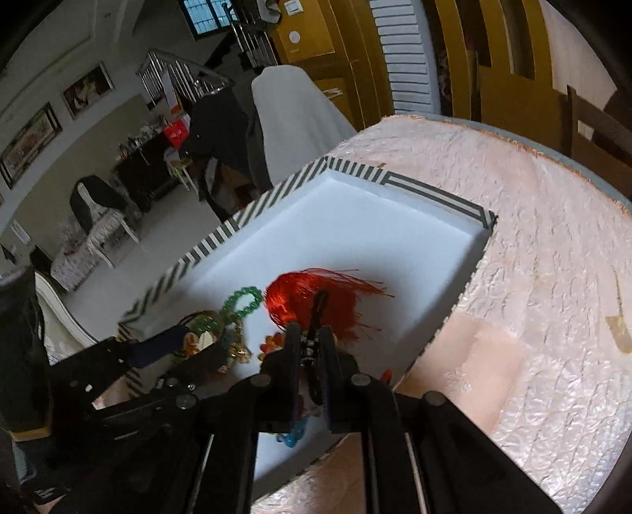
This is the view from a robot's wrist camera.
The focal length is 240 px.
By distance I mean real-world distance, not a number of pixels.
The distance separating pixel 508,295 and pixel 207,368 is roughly 9.3 inches.
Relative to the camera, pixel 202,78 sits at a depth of 56.0 inches.
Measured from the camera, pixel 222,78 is 55.1 inches away.
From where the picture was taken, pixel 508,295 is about 5.8 inches away.
